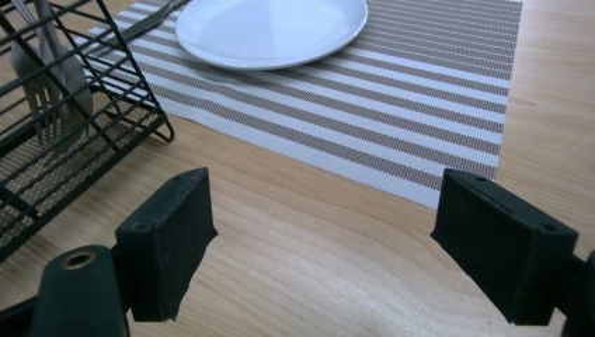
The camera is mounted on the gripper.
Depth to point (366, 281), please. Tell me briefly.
The distance from the camera to point (366, 281) is 163 mm.
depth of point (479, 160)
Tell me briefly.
Looking through the camera, point (479, 160) is about 206 mm away.
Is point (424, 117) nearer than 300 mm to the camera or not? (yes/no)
yes
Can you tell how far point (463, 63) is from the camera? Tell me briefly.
Looking through the camera, point (463, 63) is about 272 mm away.
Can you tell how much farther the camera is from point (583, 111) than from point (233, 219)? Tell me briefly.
From the viewpoint, point (583, 111) is farther than point (233, 219) by approximately 35 mm.
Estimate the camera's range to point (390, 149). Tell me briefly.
From the viewpoint of this photo, point (390, 149) is 217 mm away.
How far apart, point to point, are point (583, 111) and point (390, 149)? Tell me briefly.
The direct distance between point (583, 111) and point (390, 149) works out to 151 mm.
